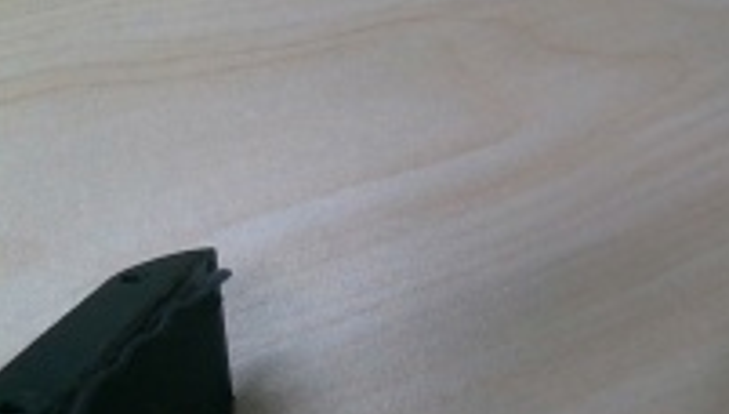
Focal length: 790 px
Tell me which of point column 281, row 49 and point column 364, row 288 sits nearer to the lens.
Point column 364, row 288.

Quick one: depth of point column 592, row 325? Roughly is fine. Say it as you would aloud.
One hundred six millimetres.

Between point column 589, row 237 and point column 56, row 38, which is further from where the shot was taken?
Point column 56, row 38.

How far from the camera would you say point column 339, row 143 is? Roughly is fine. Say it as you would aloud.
One hundred twenty-six millimetres.

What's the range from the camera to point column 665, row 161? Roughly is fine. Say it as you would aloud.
One hundred nineteen millimetres.

